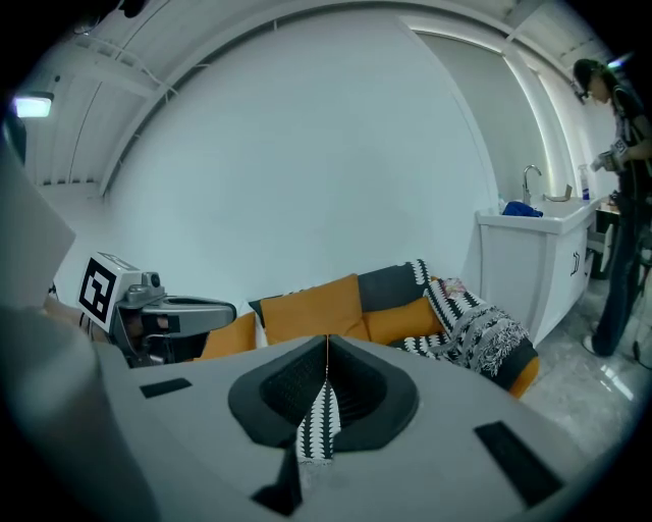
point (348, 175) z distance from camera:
27.4 in.
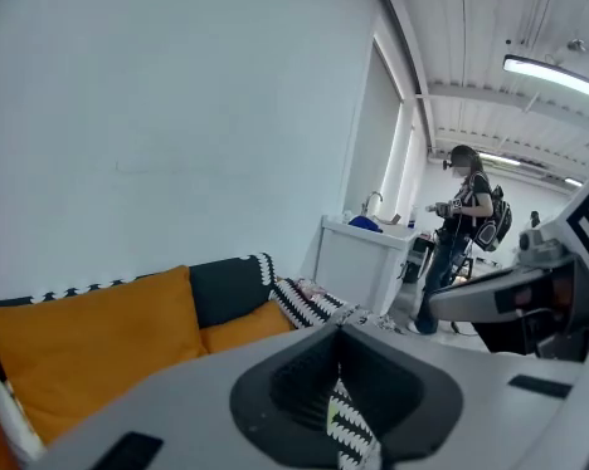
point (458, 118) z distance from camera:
88.5 in.
